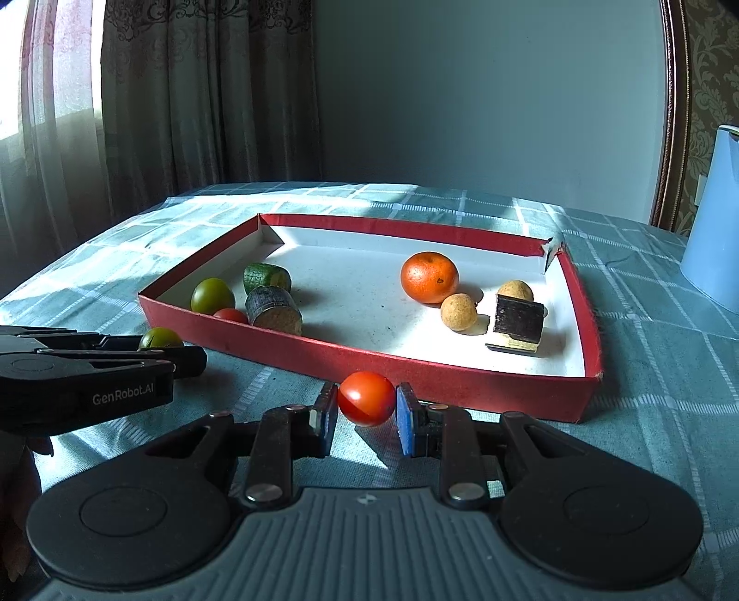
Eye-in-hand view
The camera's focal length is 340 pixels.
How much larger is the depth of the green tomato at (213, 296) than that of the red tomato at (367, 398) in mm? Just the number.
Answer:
101
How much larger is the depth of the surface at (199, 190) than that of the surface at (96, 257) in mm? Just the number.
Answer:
294
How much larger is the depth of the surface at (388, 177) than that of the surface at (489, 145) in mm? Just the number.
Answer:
247
